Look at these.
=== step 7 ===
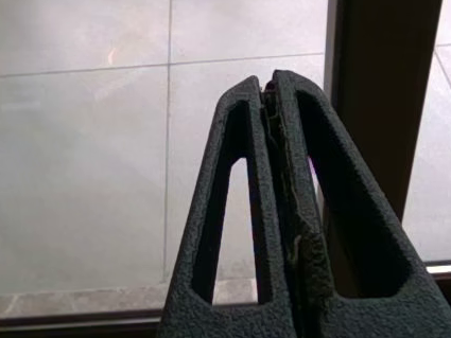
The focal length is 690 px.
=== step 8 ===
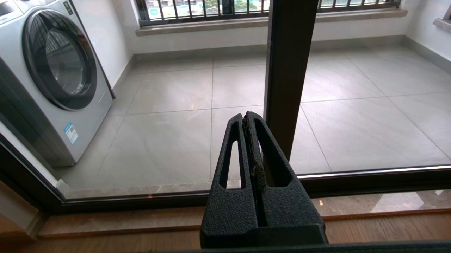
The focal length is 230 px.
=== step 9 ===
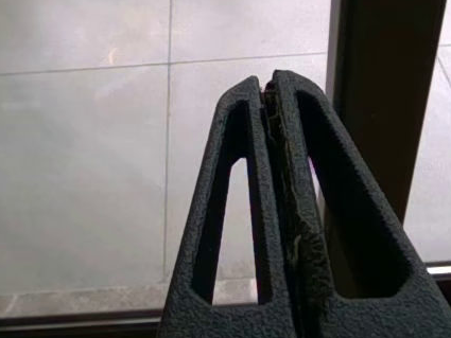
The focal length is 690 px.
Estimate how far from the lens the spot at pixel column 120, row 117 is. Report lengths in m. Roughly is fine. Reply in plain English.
It's about 1.4 m away.
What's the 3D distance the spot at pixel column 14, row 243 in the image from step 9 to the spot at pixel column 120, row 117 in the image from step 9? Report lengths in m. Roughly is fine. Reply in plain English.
Straight line: 0.3 m.
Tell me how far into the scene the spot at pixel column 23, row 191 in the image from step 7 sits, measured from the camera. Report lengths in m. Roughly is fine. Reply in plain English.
Looks like 1.3 m.
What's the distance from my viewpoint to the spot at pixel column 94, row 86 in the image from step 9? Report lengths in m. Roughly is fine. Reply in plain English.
Somewhere near 1.5 m.
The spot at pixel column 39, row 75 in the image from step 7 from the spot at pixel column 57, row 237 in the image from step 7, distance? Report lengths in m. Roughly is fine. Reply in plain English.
My estimate is 0.4 m.
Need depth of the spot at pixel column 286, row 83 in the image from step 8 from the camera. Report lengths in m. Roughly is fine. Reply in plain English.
Roughly 0.6 m.
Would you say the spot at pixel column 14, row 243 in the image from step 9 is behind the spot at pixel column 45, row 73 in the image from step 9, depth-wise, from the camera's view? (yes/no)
no
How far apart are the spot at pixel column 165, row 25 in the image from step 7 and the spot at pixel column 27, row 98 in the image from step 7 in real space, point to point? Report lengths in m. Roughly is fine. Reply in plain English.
Close to 0.4 m.
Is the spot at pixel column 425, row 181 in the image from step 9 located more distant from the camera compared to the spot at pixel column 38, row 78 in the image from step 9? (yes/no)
no
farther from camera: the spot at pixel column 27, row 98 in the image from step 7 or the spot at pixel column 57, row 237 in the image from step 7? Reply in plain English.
the spot at pixel column 27, row 98 in the image from step 7
